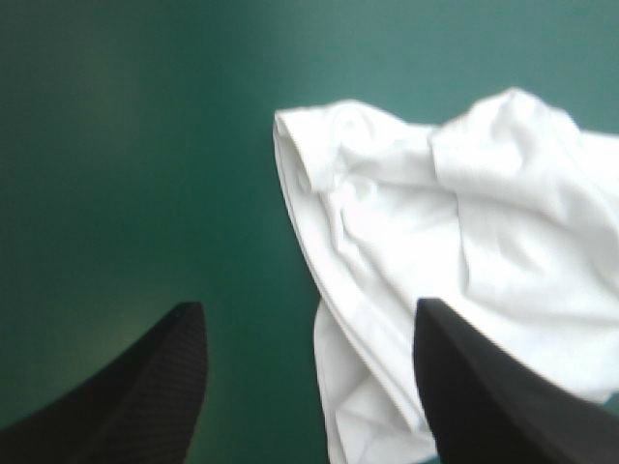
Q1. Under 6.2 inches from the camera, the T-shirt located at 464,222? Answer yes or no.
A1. No

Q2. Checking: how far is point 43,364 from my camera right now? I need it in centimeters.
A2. Approximately 33.2 centimeters

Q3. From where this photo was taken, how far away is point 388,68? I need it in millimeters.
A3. Approximately 342 millimeters

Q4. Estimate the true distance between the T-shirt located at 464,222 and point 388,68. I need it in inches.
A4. Approximately 4.8 inches

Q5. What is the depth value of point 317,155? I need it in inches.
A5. Approximately 12.4 inches

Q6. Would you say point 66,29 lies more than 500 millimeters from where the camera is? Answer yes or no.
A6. No

